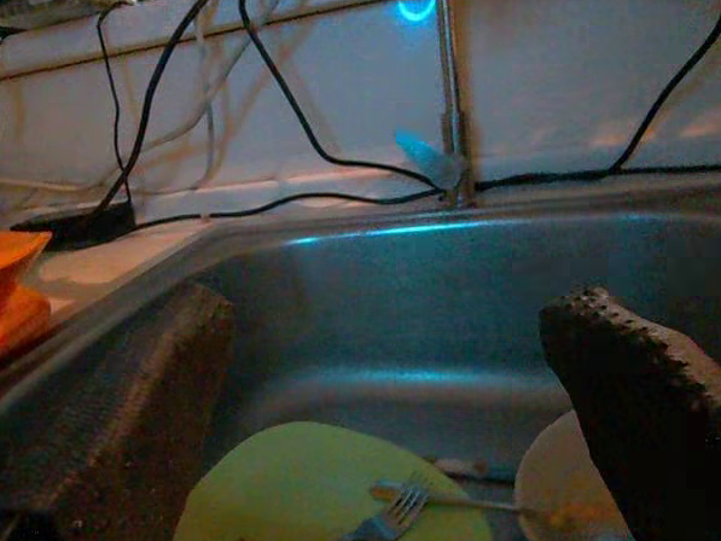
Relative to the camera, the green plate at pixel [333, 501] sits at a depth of 362 millimetres.
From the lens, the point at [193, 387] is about 80 millimetres away.
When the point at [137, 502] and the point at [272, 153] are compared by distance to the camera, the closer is the point at [137, 502].
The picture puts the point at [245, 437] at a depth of 436 millimetres.
